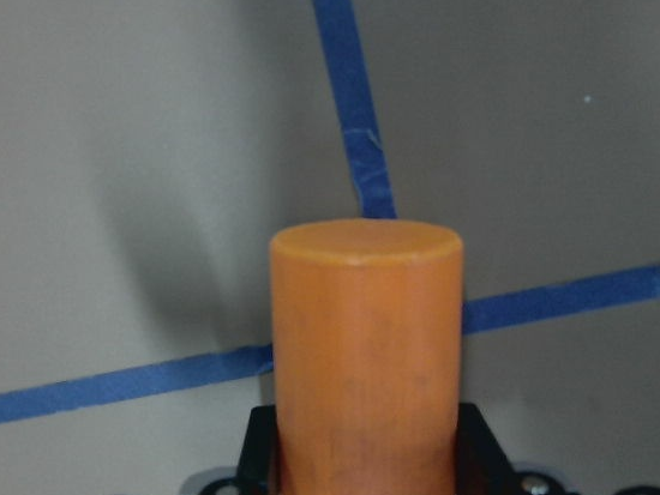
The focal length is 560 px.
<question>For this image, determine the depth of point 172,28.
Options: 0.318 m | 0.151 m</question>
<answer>0.151 m</answer>
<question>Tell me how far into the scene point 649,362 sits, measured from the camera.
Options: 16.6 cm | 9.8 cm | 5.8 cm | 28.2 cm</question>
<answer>16.6 cm</answer>
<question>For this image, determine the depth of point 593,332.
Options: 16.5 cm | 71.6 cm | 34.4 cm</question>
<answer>16.5 cm</answer>
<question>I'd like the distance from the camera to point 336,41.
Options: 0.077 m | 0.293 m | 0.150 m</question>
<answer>0.150 m</answer>
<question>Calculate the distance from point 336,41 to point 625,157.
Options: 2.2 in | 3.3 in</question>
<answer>3.3 in</answer>
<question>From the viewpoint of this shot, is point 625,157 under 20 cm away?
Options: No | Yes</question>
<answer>Yes</answer>
